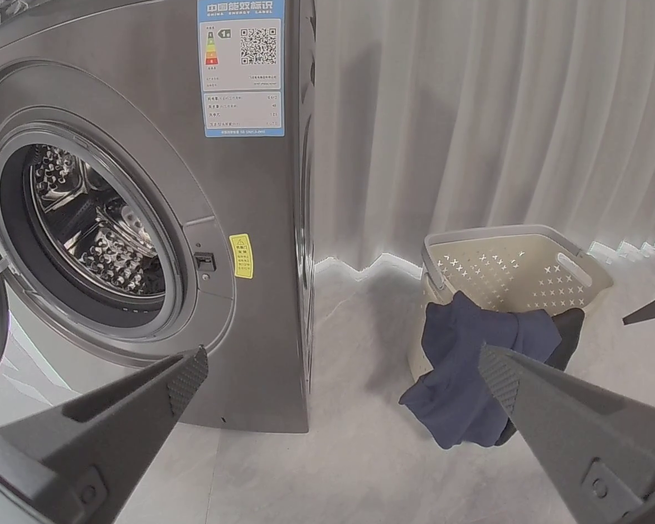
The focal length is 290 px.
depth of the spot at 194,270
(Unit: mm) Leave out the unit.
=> 310
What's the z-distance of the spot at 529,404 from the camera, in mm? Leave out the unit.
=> 72
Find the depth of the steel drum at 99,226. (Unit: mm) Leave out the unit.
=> 597
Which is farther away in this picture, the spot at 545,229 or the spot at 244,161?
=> spot at 545,229
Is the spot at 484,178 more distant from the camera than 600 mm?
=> yes
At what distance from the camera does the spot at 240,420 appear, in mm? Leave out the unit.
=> 535
